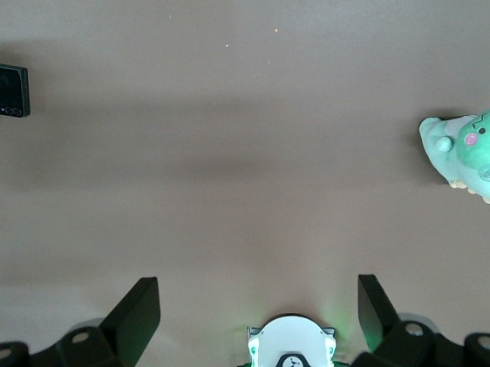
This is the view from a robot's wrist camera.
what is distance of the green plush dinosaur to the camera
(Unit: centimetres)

About 42.3 centimetres.

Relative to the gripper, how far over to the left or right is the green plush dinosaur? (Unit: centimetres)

Right 27.0 centimetres.

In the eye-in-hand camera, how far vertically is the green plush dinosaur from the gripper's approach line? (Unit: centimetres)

Up 3.6 centimetres.

